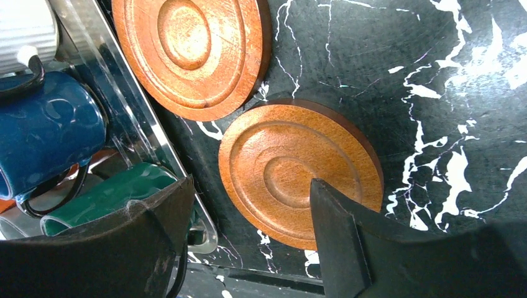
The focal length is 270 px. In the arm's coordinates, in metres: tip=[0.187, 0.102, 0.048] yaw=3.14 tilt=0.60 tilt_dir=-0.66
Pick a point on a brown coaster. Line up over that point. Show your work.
Brown coaster: at (291, 143)
Going straight down, the gripper lands at: (273, 158)
Gap right in the picture ≈ 0.012 m
Gap up in the picture ≈ 0.014 m
Picture right, in the arm's axes = (cos(yaw), sin(yaw)) = (cos(3.14), sin(3.14)) = (-1.000, 0.002)
Picture up, in the arm's axes = (-sin(yaw), cos(yaw)) = (-0.002, -1.000)
Move = gap right · picture right + gap up · picture up = 0.012 · (-1.000, 0.002) + 0.014 · (-0.002, -1.000) = (-0.012, -0.014) m
Target = tip + move = (0.187, 0.102) + (-0.012, -0.014) = (0.175, 0.088) m
Distance to move = √((-0.012)² + (-0.014)²) = 0.018 m
Lined up to begin with (within 0.02 m)? 0.018 < 0.02, so yes
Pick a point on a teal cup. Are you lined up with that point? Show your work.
Teal cup: at (138, 182)
Going straight down, the gripper lands at: (273, 158)
Gap right in the picture ≈ -0.111 m
Gap up in the picture ≈ -0.042 m
Picture right, in the arm's axes = (cos(yaw), sin(yaw)) = (cos(3.14), sin(3.14)) = (-1.000, 0.002)
Picture up, in the arm's axes = (-sin(yaw), cos(yaw)) = (-0.002, -1.000)
Move = gap right · picture right + gap up · picture up = -0.111 · (-1.000, 0.002) + (-0.042) · (-0.002, -1.000) = (0.111, 0.042) m
Target = tip + move = (0.187, 0.102) + (0.111, 0.042) = (0.298, 0.144) m
Distance to move = √(0.111² + 0.042²) = 0.119 m
Lined up (within 0.02 m)? 0.119 ≥ 0.02, so no
